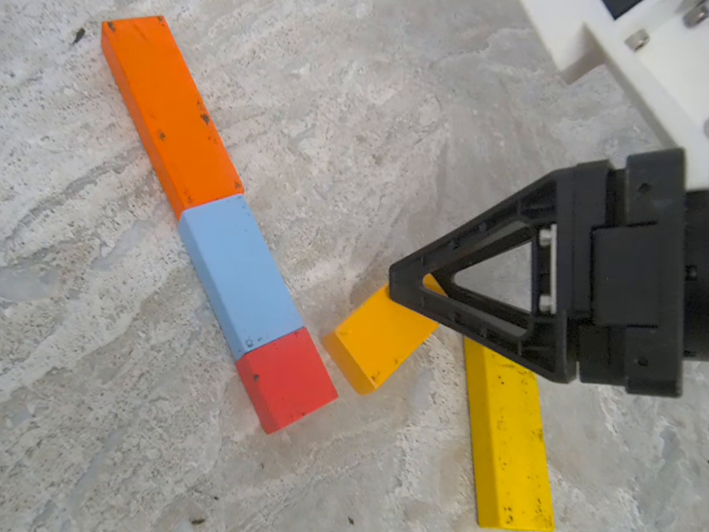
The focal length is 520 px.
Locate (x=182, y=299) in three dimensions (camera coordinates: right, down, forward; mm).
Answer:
(-71, 13, 203)

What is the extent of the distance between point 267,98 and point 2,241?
0.140 meters

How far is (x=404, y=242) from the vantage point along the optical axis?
0.884 ft

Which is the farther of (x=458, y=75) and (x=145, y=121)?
(x=458, y=75)

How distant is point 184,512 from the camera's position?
17.4cm

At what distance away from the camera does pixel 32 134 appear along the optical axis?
0.652 feet

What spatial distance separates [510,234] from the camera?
20.6 centimetres

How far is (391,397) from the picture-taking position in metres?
0.233

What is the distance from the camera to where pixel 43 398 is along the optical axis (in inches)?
6.50

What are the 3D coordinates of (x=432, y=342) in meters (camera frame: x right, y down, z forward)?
(0.035, 0.036, 0.255)

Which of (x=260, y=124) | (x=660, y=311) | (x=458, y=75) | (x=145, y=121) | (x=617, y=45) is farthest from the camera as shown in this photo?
(x=458, y=75)

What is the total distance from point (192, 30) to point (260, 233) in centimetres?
11.3

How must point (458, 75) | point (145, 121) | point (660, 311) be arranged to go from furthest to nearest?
1. point (458, 75)
2. point (145, 121)
3. point (660, 311)

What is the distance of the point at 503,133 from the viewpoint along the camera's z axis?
33.9 centimetres

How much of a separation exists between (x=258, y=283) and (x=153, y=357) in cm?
4.9

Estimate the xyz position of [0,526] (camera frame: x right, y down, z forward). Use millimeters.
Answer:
(-114, 78, 145)

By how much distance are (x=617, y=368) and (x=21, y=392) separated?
19.8 centimetres

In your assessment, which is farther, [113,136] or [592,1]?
[113,136]

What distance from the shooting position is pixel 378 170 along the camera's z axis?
280mm

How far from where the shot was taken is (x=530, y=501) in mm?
228

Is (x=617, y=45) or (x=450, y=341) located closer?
(x=617, y=45)

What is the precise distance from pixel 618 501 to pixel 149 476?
229 millimetres
